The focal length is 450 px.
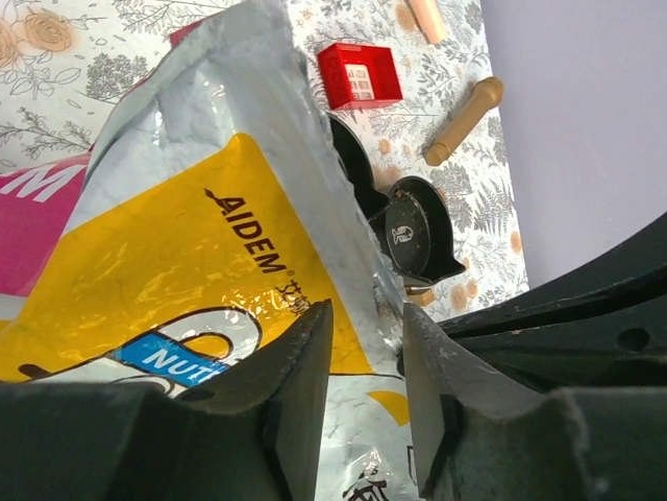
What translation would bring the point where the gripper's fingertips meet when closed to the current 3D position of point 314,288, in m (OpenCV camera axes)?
(-0.017, -0.007, 0.013)

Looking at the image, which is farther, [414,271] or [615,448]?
[414,271]

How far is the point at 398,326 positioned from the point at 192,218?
79 mm

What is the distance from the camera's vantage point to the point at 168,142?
0.436 ft

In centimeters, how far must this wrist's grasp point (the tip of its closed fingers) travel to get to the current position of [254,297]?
4.0

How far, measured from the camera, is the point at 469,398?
70mm

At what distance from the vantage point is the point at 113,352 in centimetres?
14.6

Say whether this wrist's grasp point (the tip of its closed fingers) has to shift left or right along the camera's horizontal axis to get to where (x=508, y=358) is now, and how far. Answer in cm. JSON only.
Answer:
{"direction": "right", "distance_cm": 4.7}

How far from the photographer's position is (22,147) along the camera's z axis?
1.040 feet

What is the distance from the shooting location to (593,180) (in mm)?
727

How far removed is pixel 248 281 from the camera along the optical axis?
15.6 centimetres

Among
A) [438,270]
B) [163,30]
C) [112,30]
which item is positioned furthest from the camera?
[438,270]

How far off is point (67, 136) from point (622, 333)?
1.188 feet

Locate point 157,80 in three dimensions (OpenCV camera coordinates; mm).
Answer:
(-49, -48, 130)

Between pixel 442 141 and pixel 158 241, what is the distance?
21.34 inches

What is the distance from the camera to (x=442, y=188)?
2.105 feet

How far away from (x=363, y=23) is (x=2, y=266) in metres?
0.52

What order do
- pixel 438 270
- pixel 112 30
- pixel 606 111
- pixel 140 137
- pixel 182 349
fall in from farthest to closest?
pixel 606 111, pixel 438 270, pixel 112 30, pixel 182 349, pixel 140 137

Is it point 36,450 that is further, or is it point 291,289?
point 291,289

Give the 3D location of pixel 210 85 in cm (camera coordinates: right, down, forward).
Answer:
(-3.4, -4.6, 12.9)

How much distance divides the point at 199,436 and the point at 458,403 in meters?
0.04

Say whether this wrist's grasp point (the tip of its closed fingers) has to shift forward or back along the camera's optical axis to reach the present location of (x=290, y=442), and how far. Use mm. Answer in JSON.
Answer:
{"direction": "back", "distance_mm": 76}

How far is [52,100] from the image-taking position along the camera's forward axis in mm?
333

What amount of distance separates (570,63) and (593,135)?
0.425 ft

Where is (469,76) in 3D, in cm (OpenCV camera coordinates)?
(22.8, -29.1, 73.4)

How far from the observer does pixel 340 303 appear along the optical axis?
0.536 ft

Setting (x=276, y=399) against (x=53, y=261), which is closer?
(x=276, y=399)
